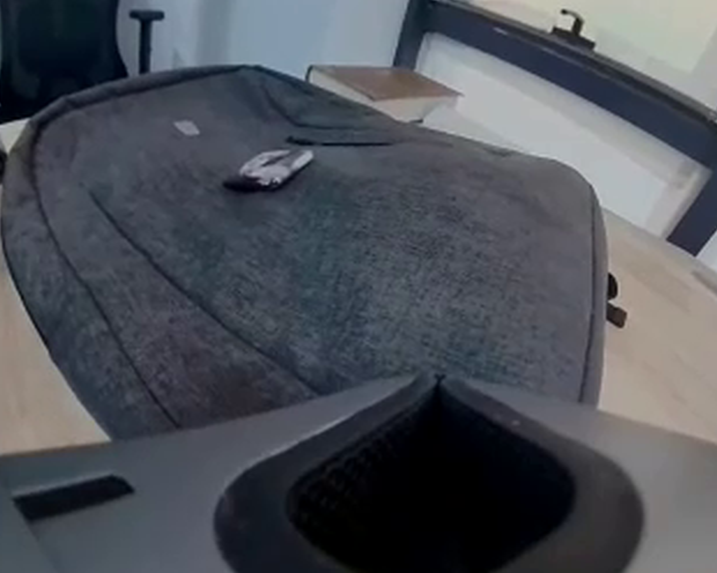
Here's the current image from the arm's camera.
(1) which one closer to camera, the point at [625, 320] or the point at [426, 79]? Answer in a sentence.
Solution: The point at [625, 320] is in front.
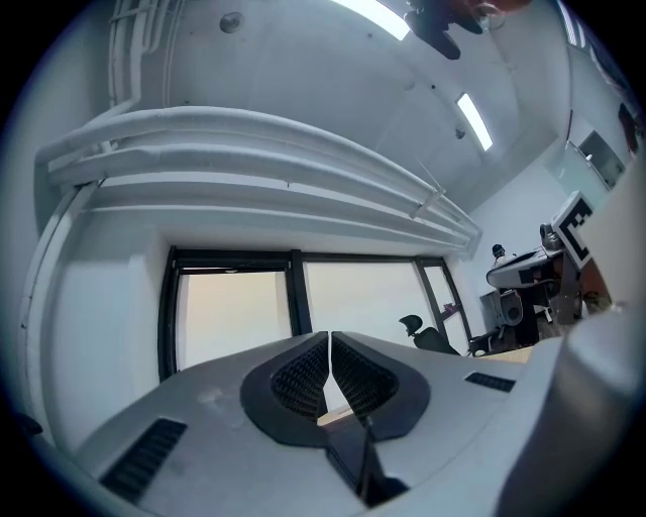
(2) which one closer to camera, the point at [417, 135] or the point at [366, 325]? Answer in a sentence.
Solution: The point at [366, 325] is in front.
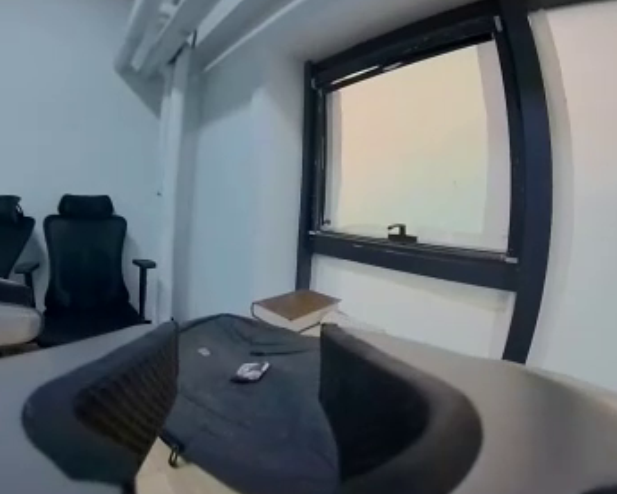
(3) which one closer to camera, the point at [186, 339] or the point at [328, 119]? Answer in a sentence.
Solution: The point at [186, 339] is in front.
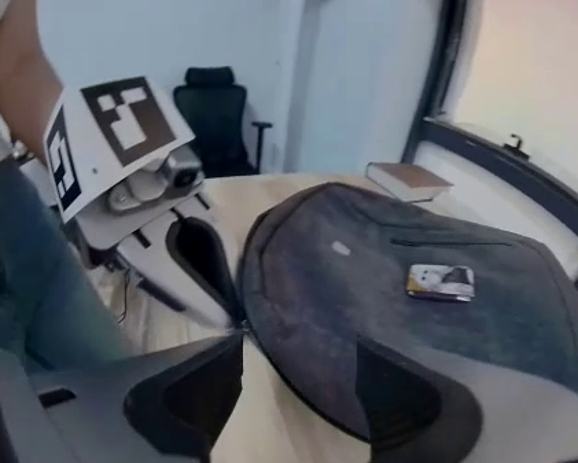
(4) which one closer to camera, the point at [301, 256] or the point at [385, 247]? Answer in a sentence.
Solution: The point at [301, 256] is in front.
